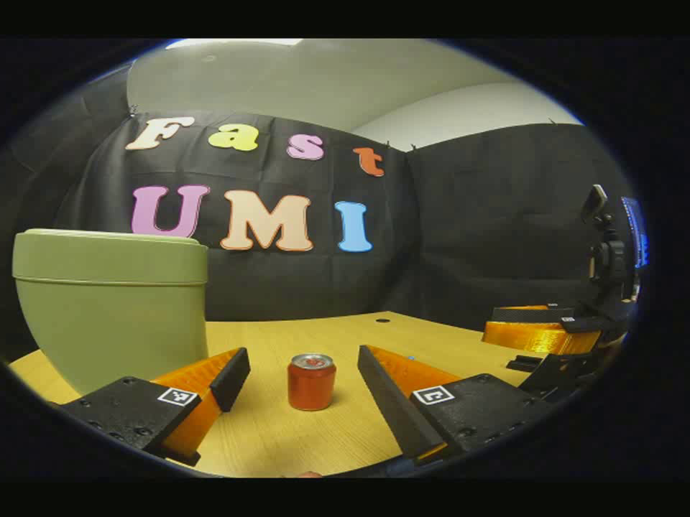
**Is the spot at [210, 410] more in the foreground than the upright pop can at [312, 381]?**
Yes.

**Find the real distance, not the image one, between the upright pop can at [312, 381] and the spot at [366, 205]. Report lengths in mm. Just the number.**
987

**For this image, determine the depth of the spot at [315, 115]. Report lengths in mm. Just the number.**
2293

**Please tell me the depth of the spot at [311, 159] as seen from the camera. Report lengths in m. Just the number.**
1.003

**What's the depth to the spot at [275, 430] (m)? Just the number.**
0.195

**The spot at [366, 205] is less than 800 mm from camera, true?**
No.

